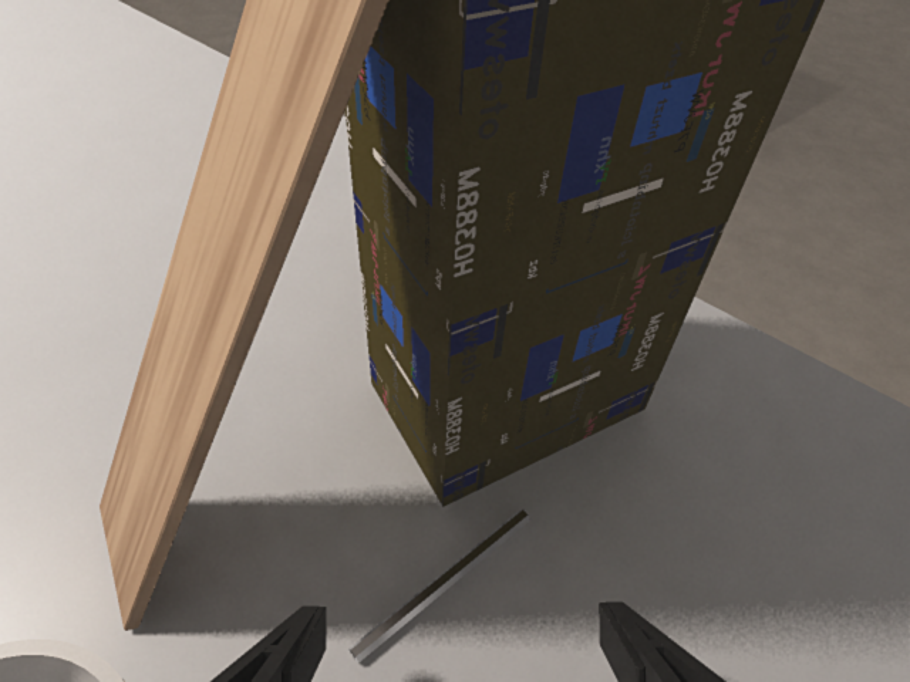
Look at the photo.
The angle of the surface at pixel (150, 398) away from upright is 29°.
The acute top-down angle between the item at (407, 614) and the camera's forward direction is 47°.
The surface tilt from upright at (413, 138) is 0°.
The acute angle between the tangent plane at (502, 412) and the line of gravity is 0°.
